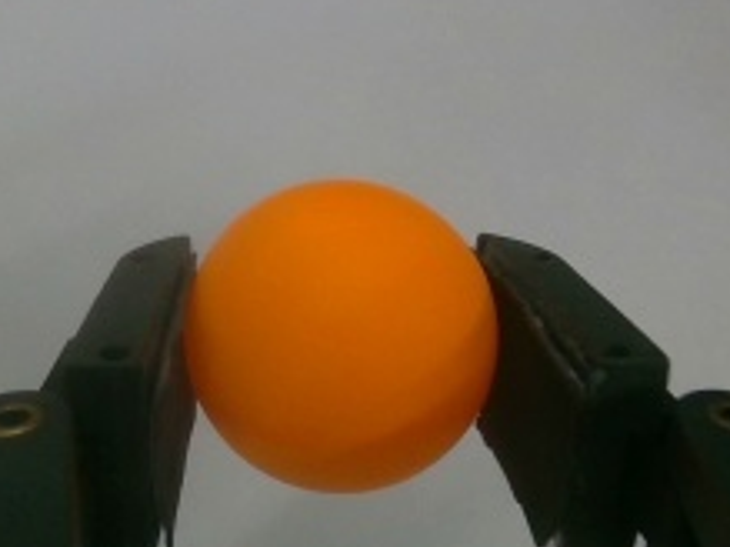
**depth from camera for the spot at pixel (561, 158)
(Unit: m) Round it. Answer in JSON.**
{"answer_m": 0.29}

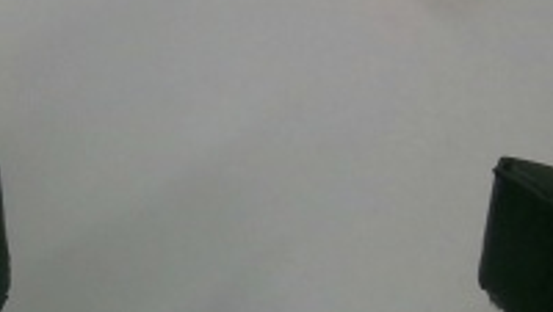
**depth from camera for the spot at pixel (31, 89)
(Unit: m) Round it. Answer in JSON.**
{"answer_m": 0.20}

